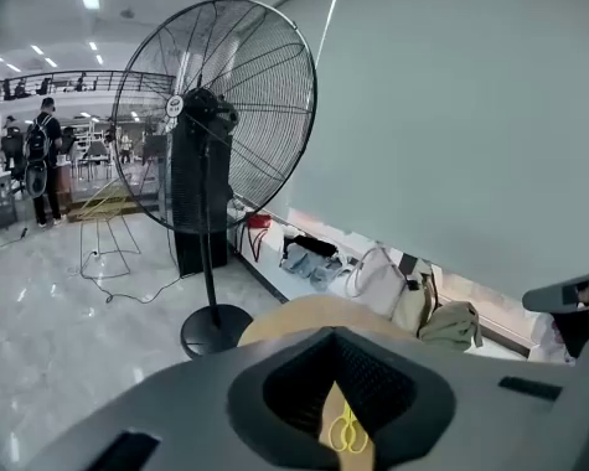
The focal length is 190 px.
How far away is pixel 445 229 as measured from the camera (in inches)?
23.83

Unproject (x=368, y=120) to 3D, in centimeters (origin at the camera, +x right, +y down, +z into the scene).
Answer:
(33.8, -56.1, 76.9)

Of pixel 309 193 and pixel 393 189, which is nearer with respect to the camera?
pixel 393 189

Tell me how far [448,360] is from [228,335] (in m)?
1.091

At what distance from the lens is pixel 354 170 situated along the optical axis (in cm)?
87.8

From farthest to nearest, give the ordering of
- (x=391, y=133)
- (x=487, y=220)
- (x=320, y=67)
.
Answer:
1. (x=320, y=67)
2. (x=391, y=133)
3. (x=487, y=220)

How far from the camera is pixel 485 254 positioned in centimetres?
49.5

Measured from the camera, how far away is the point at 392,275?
1.959 ft

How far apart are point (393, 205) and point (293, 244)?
1.865ft

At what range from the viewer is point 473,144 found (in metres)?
0.463

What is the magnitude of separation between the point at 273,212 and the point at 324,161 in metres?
0.617

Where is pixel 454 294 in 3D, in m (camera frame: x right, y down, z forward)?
(0.900, 0.348, 0.798)

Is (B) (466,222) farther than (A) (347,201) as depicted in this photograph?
No

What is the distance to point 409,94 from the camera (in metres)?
0.599

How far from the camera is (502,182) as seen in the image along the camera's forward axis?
16.03 inches

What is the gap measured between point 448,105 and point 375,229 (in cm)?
64.7

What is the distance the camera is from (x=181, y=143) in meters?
0.556
